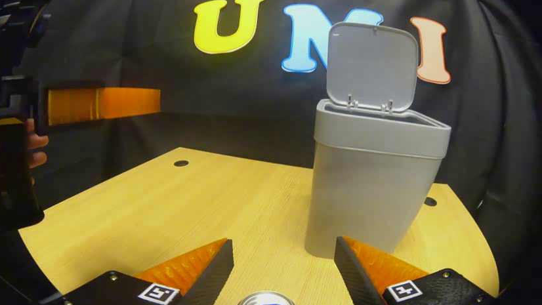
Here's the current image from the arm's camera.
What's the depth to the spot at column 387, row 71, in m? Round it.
The depth is 0.35 m.
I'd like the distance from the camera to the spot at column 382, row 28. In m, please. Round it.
Approximately 0.30 m.
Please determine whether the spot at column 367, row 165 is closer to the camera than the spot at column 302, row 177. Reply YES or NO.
YES
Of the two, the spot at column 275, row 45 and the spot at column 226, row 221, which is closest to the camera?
Going with the spot at column 226, row 221.
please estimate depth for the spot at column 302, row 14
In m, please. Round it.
0.55 m.
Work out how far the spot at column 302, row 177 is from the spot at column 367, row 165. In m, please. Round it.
Looks like 0.40 m.
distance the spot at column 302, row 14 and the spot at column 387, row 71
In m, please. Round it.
Somewhere around 0.42 m.
